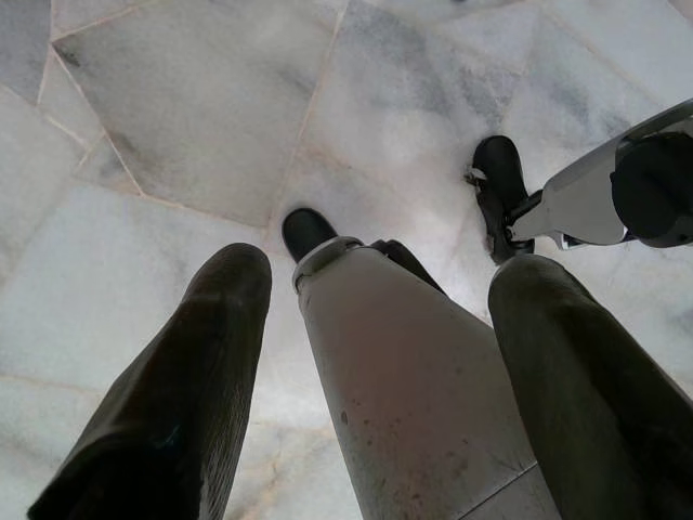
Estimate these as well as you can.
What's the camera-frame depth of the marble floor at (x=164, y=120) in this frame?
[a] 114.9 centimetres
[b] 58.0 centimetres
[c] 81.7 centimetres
b
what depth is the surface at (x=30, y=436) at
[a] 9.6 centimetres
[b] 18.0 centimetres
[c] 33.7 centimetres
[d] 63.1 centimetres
d
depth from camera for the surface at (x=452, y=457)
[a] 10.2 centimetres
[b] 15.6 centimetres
a
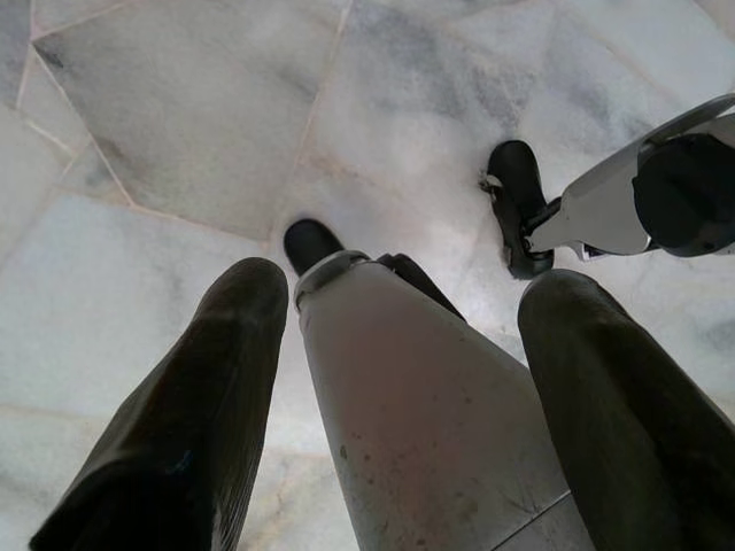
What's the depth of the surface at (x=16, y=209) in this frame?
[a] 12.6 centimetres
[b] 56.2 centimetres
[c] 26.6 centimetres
b
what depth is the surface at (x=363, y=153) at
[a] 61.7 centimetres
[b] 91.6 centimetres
a
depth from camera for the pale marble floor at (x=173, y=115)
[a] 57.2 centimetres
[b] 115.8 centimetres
a
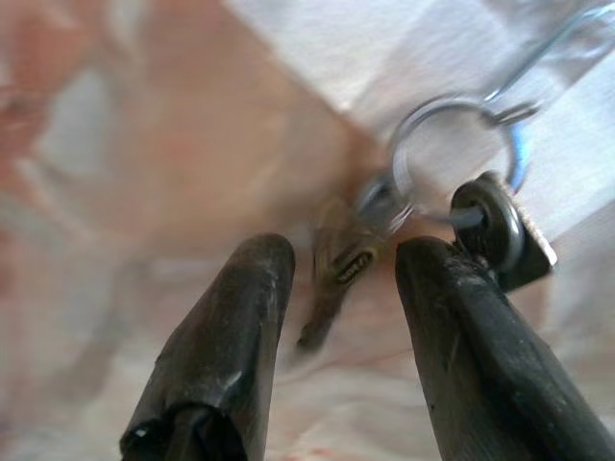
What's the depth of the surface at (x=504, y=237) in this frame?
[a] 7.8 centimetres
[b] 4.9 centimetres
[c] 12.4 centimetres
a
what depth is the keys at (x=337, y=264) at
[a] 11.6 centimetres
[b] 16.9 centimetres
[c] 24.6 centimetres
a
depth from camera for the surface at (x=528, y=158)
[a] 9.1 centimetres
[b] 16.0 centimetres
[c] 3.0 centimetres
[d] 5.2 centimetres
a
